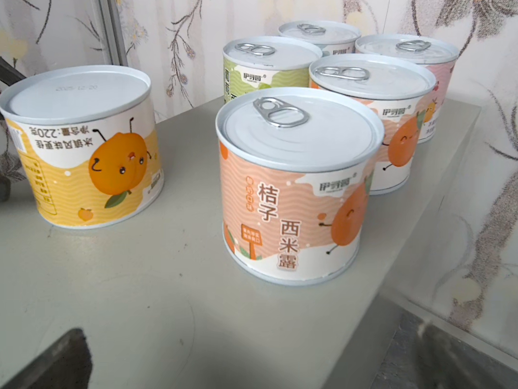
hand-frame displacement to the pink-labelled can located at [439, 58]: Right 5.3 inches, up 1.7 inches, forward 6.8 inches.
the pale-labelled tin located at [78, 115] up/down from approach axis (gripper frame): Up 1.4 inches.
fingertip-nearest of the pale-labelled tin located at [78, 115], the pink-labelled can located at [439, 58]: The pale-labelled tin.
